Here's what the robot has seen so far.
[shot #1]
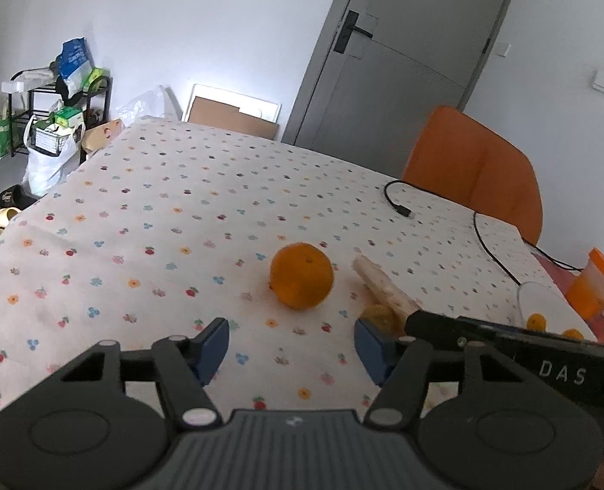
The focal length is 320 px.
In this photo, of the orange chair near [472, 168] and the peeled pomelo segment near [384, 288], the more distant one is the orange chair.
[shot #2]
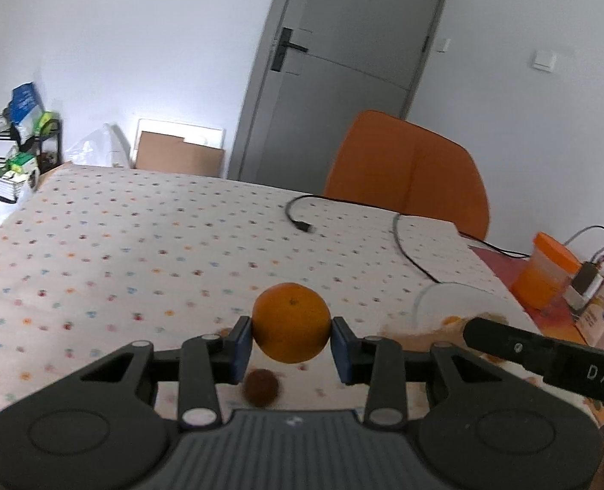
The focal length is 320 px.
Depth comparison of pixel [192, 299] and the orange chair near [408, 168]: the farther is the orange chair near [408, 168].
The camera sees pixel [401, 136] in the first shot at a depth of 162.9 centimetres.
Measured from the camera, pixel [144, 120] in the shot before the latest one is 37.7 centimetres away.
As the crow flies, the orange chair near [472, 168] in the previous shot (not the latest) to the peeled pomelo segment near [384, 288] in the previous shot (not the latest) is 64.7 centimetres.
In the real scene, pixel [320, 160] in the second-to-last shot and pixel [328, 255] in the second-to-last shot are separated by 21.6 centimetres, point to point.
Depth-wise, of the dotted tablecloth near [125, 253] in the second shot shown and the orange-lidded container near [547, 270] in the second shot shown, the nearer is the dotted tablecloth.
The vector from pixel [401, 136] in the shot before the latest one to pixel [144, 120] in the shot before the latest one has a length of 153.0 centimetres.
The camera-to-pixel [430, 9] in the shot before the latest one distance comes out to 120.3 centimetres.
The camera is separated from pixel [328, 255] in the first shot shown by 27.0 centimetres.
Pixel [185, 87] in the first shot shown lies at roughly 141.9 centimetres from the camera.
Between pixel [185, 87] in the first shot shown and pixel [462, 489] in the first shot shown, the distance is 174.1 centimetres.
